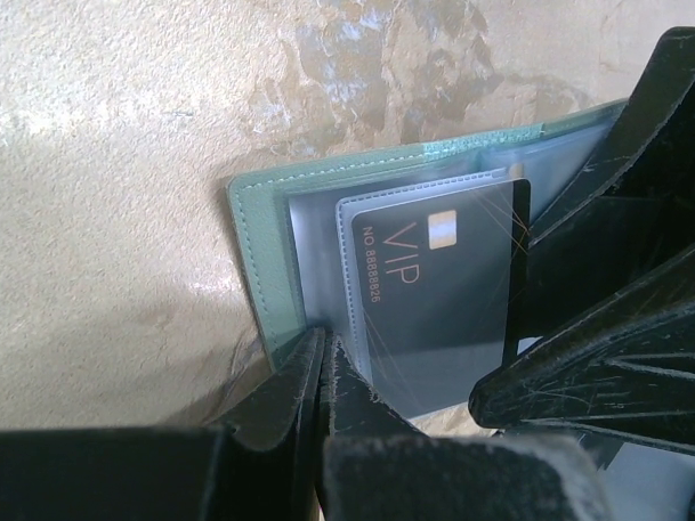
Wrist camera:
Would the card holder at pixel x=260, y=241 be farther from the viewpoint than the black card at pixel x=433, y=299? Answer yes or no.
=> no
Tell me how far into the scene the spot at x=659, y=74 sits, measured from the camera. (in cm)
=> Maybe 13.6 cm.
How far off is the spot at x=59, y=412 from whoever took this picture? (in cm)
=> Its depth is about 10.7 cm.
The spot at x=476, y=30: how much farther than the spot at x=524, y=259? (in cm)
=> Around 3.8 cm, I think.
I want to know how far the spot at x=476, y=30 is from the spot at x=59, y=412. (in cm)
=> Around 19.9 cm.
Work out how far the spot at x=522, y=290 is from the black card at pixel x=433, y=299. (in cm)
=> Just about 3.0 cm.
